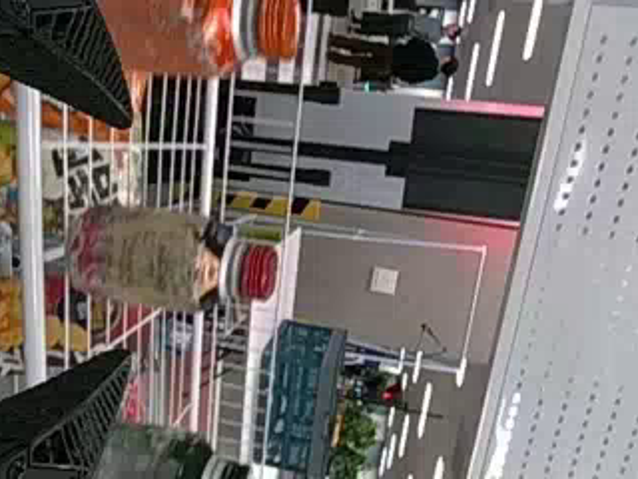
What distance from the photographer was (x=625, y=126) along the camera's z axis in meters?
0.406

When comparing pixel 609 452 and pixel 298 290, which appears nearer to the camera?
pixel 609 452

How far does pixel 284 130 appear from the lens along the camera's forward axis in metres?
2.199

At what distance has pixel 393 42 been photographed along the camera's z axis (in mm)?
6346

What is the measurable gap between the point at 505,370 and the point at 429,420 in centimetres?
592.3

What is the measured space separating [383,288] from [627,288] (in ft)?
5.697

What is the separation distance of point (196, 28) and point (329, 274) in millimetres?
2012

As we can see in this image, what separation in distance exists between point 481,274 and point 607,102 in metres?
1.782

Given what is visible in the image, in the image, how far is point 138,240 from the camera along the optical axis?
0.878 ft

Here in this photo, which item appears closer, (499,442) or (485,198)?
(499,442)

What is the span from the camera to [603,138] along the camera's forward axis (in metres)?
0.411

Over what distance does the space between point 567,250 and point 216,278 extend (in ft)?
1.166

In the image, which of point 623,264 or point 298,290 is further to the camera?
point 298,290

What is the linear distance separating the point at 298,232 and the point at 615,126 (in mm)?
1310

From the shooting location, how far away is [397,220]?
6.956 feet

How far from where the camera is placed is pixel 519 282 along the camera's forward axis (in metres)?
0.449

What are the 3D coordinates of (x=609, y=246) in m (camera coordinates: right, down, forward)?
(0.285, 0.007, 0.432)

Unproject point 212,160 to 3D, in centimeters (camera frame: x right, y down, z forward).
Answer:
(-11.6, -8.6, 46.5)

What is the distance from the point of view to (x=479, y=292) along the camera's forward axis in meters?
2.104

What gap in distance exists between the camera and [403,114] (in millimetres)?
2059

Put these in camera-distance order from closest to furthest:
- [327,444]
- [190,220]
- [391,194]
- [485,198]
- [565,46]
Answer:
1. [190,220]
2. [565,46]
3. [485,198]
4. [327,444]
5. [391,194]

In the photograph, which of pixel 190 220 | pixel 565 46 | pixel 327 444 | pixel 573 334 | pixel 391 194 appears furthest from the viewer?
pixel 391 194

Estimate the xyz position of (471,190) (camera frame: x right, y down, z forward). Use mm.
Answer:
(477, -154, 1370)
